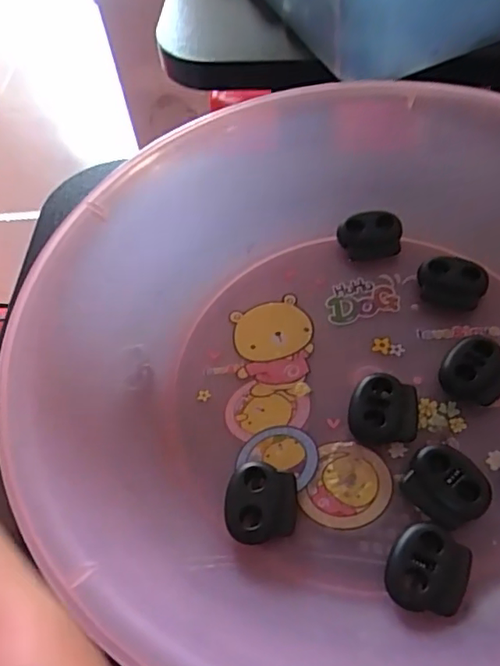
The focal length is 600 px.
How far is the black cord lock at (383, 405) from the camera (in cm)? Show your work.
Endpoints: (382, 373), (382, 445)
True size: about 2.1 cm
Size in the image = 445 - 373 = 72 px
Distance from the camera = focal length * true size / size in the image = 600 * 2.1 / 72 = 17.5 cm
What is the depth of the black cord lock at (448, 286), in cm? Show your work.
Endpoints: (417, 282), (489, 282)
True size: about 2.3 cm
Size in the image = 489 - 417 = 72 px
Distance from the camera = focal length * true size / size in the image = 600 * 2.3 / 72 = 19.2 cm
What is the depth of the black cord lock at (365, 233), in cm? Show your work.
Endpoints: (336, 236), (401, 236)
True size: about 2.3 cm
Size in the image = 401 - 336 = 65 px
Distance from the camera = focal length * true size / size in the image = 600 * 2.3 / 65 = 21.2 cm
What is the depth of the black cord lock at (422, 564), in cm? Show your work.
Endpoints: (429, 522), (429, 612)
True size: about 2.2 cm
Size in the image = 612 - 522 = 90 px
Distance from the camera = focal length * true size / size in the image = 600 * 2.2 / 90 = 14.7 cm
